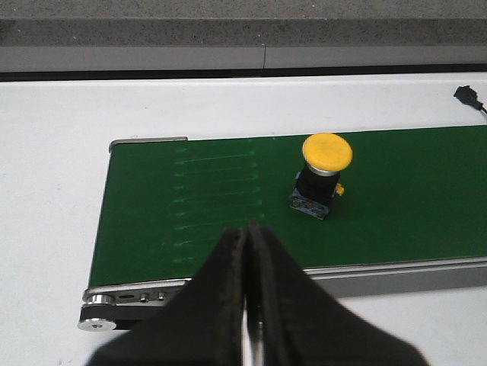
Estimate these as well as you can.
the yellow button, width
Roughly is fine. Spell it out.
Four centimetres.

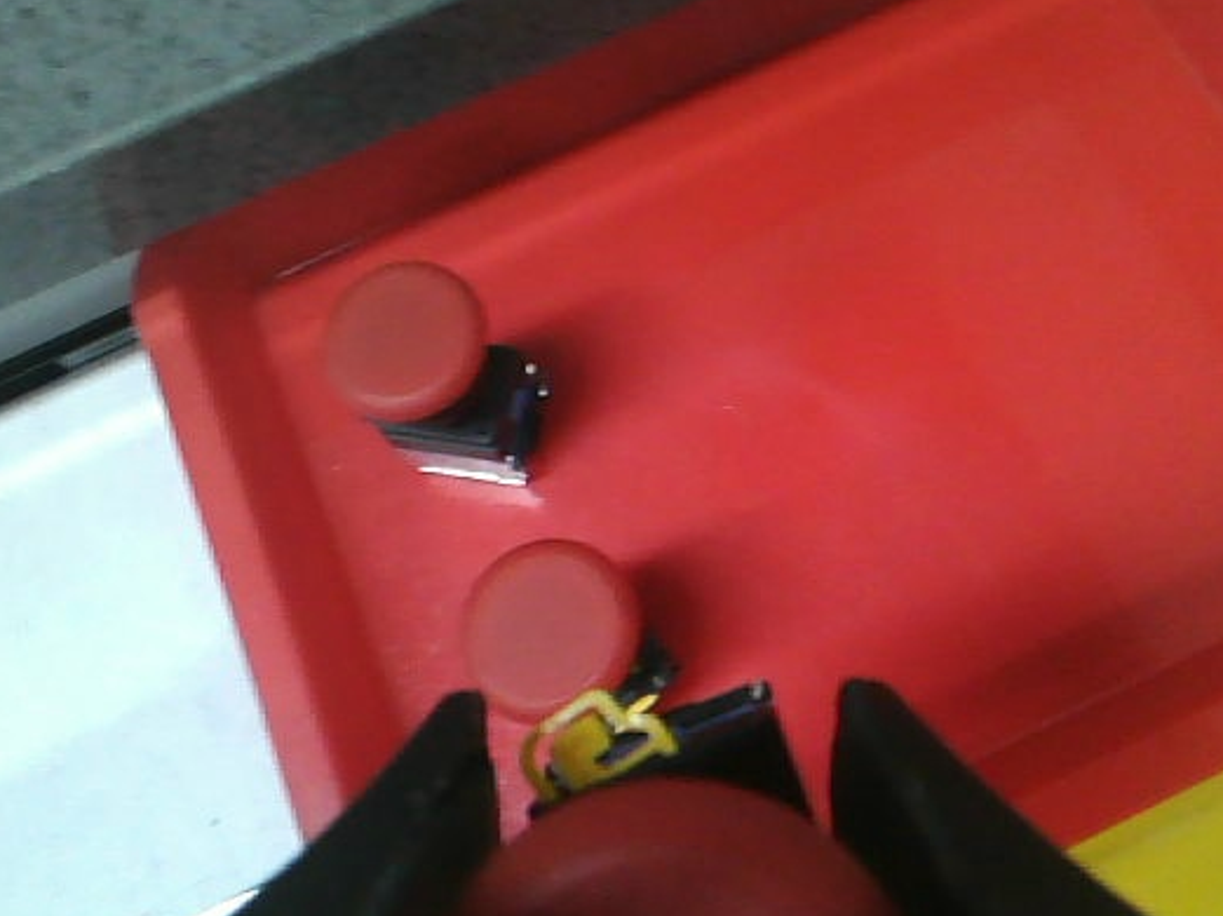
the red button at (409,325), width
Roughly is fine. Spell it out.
Four centimetres.

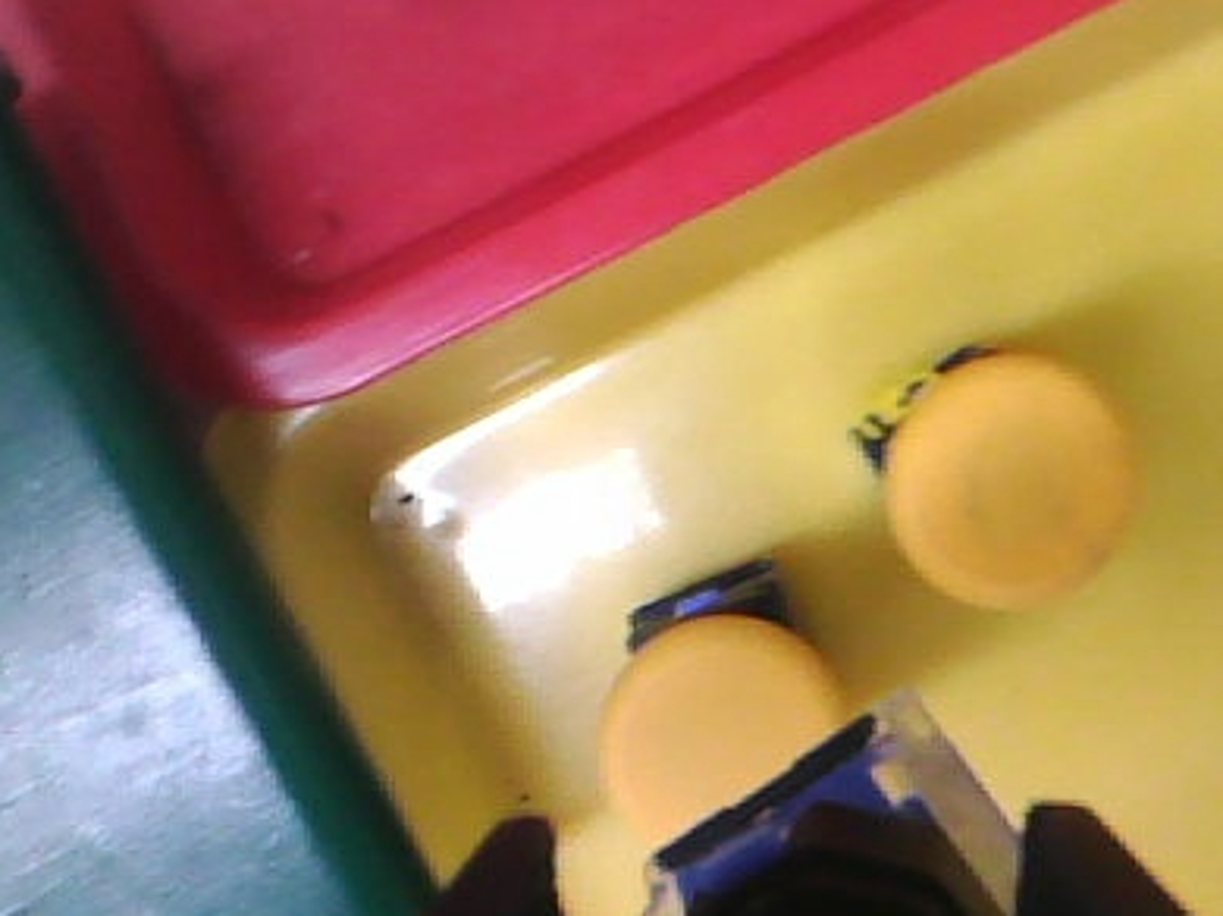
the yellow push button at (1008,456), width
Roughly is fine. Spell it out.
Four centimetres.

